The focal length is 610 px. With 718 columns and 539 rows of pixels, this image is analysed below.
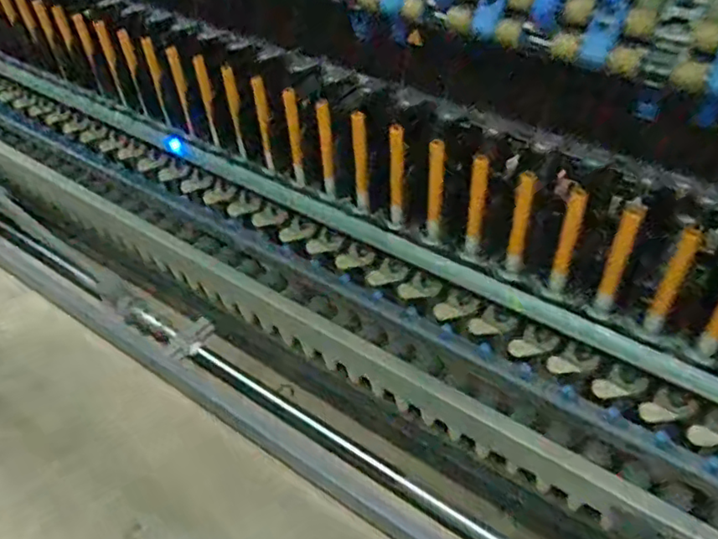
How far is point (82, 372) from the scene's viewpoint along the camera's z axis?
1.847m

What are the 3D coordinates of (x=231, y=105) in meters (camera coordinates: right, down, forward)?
(-0.220, -0.285, 1.066)

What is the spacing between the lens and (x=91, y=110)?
136.0 cm

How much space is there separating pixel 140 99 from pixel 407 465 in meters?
0.982

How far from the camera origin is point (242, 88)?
1.032m

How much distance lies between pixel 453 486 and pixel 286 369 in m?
0.522

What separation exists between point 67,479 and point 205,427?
341 mm

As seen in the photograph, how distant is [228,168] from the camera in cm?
115.4

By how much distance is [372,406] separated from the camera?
1.521 meters

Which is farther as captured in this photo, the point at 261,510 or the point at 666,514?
the point at 261,510

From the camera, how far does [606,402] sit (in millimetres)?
882

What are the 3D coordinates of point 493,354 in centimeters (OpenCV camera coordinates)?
(21.5, 13.5, 95.9)

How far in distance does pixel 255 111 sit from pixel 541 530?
102.0 centimetres

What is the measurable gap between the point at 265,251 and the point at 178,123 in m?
0.297

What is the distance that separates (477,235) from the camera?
883 millimetres

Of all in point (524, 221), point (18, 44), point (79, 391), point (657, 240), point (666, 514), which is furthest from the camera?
point (79, 391)

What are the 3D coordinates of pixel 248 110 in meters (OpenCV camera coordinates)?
(-0.188, -0.272, 1.048)

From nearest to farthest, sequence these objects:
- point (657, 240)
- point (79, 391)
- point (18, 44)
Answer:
1. point (657, 240)
2. point (18, 44)
3. point (79, 391)

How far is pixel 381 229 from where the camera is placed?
1008mm

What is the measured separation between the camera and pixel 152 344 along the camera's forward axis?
1.726 meters

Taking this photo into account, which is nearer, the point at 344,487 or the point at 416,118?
the point at 416,118

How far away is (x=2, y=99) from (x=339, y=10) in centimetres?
108.0

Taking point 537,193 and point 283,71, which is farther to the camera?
point 283,71
